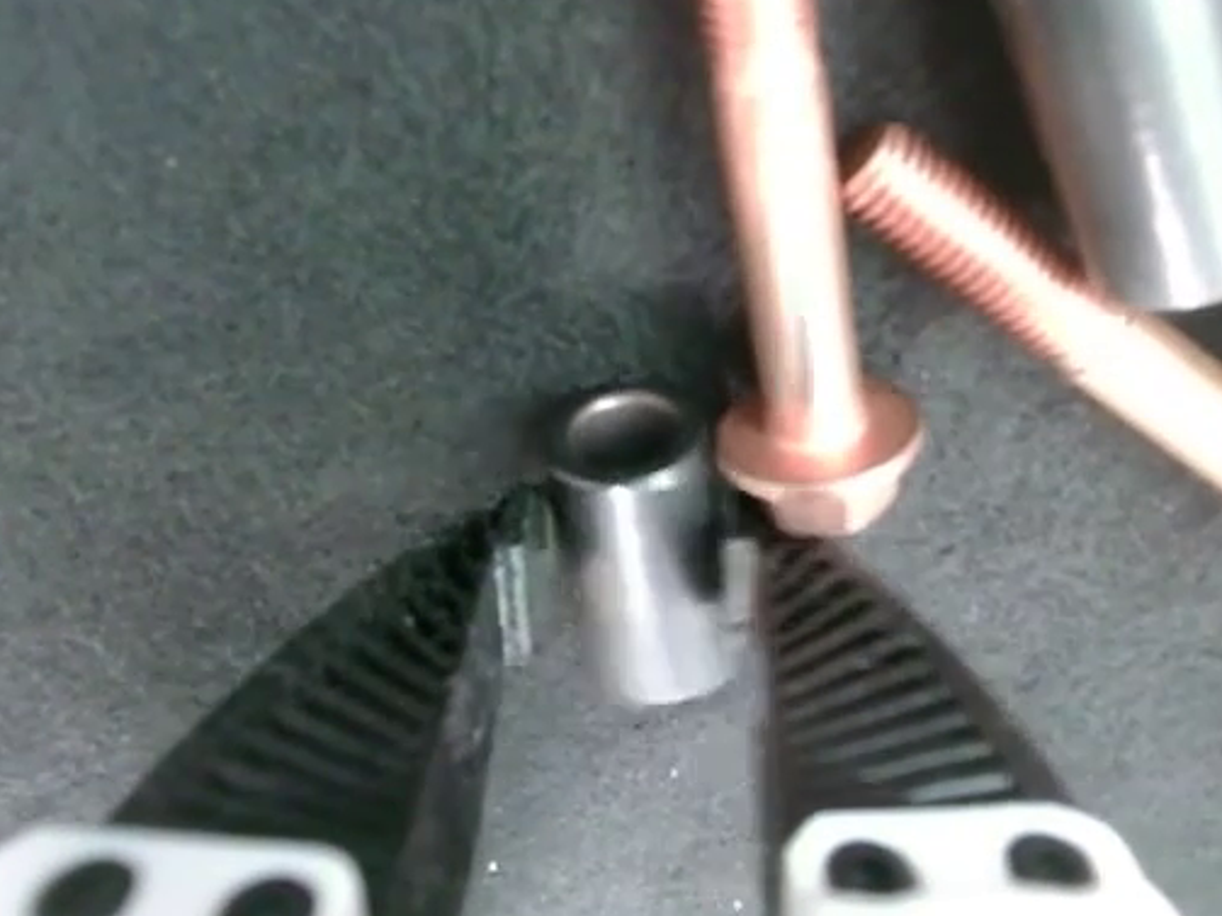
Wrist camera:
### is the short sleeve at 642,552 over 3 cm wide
No.

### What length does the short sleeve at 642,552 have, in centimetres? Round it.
4 cm.

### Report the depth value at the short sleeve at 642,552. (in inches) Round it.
5 in.

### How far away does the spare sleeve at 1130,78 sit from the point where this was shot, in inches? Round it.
3 in.

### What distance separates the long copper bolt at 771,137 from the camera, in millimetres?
96 mm.

